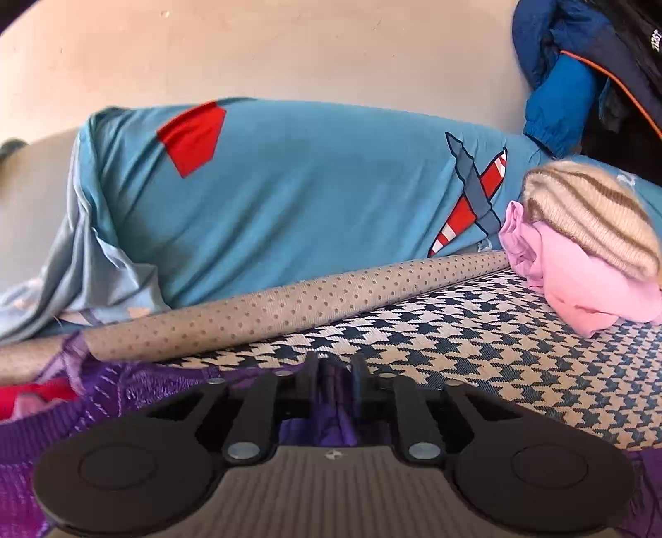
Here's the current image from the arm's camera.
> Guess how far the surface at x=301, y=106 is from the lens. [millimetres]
about 233 millimetres
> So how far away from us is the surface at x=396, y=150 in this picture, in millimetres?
about 268 millimetres
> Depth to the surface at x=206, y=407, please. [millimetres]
about 69 millimetres
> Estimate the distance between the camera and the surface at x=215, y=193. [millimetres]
about 205 millimetres
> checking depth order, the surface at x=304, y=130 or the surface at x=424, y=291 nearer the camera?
the surface at x=304, y=130
